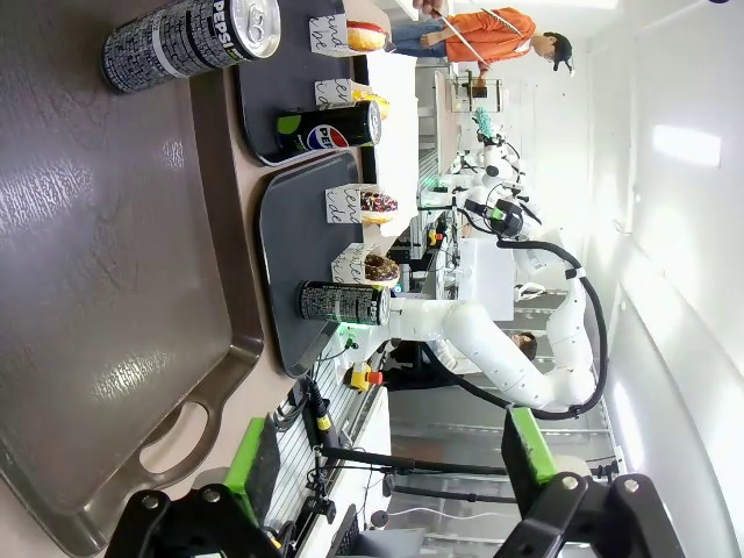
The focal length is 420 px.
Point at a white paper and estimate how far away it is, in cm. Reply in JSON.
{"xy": [342, 198], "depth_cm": 62.5}
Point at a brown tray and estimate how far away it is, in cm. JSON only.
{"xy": [130, 322], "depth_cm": 26.3}
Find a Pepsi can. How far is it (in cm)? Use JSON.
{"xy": [340, 124], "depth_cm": 41.8}
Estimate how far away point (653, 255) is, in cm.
230.5
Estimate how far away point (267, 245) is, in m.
0.455
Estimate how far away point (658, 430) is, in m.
2.139
